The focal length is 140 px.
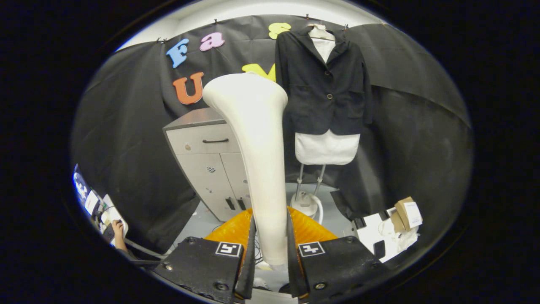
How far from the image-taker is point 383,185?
2.497ft

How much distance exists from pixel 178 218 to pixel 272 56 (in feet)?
5.907

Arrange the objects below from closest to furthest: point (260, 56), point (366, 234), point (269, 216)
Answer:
1. point (269, 216)
2. point (366, 234)
3. point (260, 56)

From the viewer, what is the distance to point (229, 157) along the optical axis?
21.65 inches

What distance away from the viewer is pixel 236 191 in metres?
0.698

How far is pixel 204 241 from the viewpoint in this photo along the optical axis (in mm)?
62

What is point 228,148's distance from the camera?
1.708 feet

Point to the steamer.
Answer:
(257,144)

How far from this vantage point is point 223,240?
0.243ft

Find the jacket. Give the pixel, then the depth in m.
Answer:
(325, 84), 0.470 m

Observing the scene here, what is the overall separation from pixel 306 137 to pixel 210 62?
94.0 cm

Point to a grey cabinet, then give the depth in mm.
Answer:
(206, 164), 565 mm

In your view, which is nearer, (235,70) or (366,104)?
(366,104)

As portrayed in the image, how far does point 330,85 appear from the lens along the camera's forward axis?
0.466 meters

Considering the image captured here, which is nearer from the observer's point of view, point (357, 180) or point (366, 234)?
point (366, 234)

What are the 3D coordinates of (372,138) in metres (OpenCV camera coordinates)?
(0.740, -0.140, 0.816)

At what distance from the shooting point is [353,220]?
0.531m

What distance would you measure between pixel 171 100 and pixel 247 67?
66.7 cm

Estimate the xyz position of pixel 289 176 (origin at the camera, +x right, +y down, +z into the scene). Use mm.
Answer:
(152, 241, 1321)

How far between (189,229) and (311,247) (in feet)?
4.553
